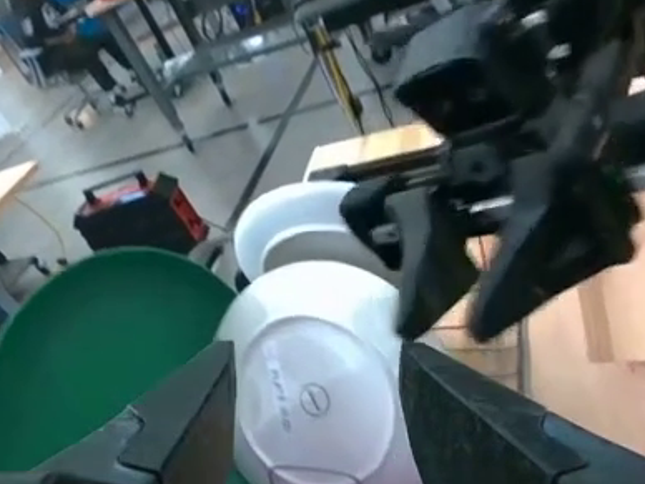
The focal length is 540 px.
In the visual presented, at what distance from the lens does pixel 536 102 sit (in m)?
0.250

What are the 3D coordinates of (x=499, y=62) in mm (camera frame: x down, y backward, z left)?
(-74, -235, -73)

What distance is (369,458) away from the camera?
374 millimetres

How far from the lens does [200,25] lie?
3.571 meters

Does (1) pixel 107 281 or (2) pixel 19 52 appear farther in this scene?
(2) pixel 19 52

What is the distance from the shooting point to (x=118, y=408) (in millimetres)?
410

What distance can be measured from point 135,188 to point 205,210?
52.8 cm

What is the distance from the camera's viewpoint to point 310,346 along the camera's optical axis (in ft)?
1.289

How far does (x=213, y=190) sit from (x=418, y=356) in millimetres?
2889

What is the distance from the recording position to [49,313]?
0.393 meters

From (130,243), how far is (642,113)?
7.833ft

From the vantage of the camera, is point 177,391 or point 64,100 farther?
point 64,100

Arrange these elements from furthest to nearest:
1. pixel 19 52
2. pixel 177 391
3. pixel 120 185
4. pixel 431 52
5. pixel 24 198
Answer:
pixel 19 52, pixel 24 198, pixel 120 185, pixel 431 52, pixel 177 391

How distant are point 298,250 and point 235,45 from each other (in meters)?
3.429

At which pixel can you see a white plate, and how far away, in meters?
(316, 366), 0.391 meters

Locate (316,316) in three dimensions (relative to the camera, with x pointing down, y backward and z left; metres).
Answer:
(0.055, -0.392, 0.005)

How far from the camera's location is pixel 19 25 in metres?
4.485

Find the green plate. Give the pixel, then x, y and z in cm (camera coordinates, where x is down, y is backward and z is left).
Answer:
(93,356), at (9.2, -41.0, 18.3)

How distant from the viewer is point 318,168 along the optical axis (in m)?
0.855
